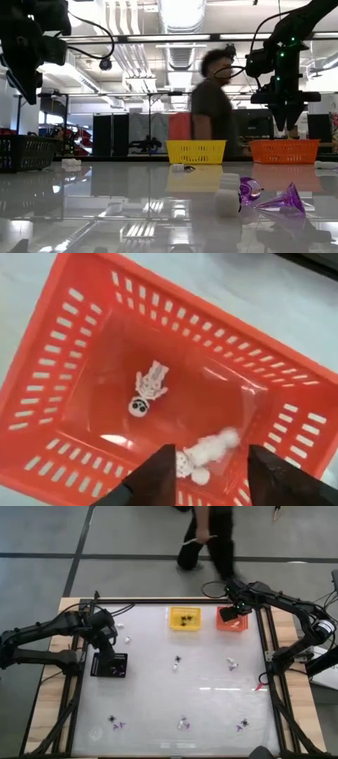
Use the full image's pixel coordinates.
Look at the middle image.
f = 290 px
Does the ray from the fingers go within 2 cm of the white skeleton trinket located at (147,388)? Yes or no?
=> No.
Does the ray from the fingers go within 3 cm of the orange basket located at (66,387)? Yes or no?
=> No.
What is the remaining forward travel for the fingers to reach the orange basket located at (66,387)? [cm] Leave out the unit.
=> 6.6
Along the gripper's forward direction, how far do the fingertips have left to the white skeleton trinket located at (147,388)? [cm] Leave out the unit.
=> 7.2
